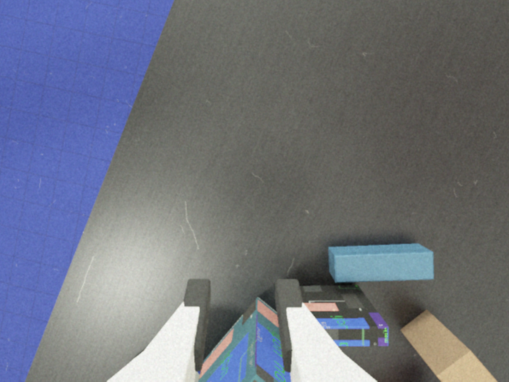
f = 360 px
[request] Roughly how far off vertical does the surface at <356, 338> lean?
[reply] 90°
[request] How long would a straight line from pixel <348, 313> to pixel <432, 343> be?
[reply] 6.8 centimeters
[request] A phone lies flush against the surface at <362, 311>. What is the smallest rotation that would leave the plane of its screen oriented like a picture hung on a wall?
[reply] 0°
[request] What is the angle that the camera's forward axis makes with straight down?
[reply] 6°
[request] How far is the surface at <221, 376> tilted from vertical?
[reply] 0°
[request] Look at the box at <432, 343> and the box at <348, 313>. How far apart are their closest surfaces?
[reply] 3.9 centimeters
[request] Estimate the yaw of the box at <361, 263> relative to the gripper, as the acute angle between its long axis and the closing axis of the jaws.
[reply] 3°
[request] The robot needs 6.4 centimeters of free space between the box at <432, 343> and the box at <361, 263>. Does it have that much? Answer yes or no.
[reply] no
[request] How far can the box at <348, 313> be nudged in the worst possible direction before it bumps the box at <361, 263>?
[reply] 1.1 centimeters
